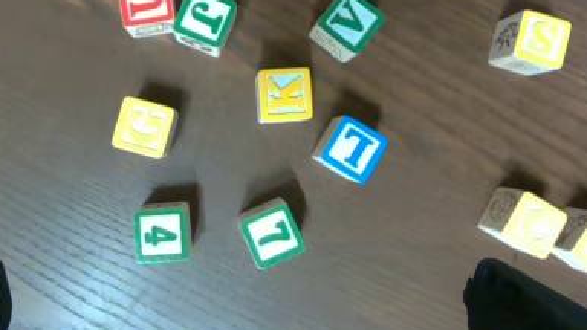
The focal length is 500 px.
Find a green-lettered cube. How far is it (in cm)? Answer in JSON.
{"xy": [350, 20], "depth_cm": 29.2}
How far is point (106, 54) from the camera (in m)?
0.319
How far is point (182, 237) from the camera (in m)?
0.282
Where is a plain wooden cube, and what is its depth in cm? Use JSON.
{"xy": [522, 220], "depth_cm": 28.6}
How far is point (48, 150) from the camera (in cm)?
31.4
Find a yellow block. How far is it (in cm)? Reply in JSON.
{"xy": [147, 119], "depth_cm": 28.6}
